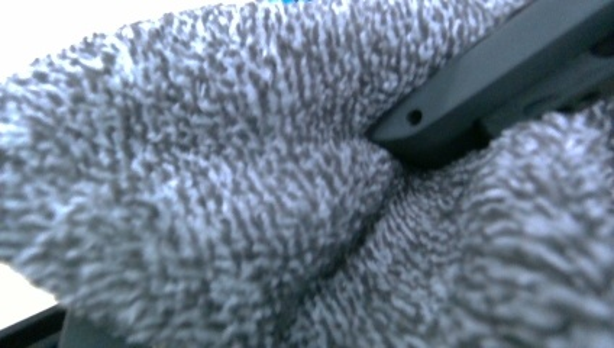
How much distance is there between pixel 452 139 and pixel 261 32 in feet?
0.117

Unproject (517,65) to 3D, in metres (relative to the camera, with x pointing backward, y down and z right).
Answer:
(-0.045, -0.015, 0.030)

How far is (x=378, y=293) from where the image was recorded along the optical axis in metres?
0.047

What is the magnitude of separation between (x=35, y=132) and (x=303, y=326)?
45mm

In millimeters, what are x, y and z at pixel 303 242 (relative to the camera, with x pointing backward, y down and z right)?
(-46, 10, -1)

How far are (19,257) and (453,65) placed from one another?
0.064 meters

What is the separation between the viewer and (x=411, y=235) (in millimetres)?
52

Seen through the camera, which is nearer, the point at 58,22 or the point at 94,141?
the point at 94,141

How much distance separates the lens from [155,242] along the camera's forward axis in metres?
0.041

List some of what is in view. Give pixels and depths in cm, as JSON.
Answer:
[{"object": "cloth", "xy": [217, 181], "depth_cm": 4.5}]

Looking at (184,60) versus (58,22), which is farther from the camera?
(58,22)

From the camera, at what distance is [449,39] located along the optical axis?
0.050 meters

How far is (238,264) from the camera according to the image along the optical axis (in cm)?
4.2

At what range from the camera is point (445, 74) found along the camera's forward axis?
0.165 feet

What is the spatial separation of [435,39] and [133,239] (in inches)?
2.10

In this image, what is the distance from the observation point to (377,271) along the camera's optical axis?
50 mm

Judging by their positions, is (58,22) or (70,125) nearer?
(70,125)

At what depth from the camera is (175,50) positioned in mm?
45
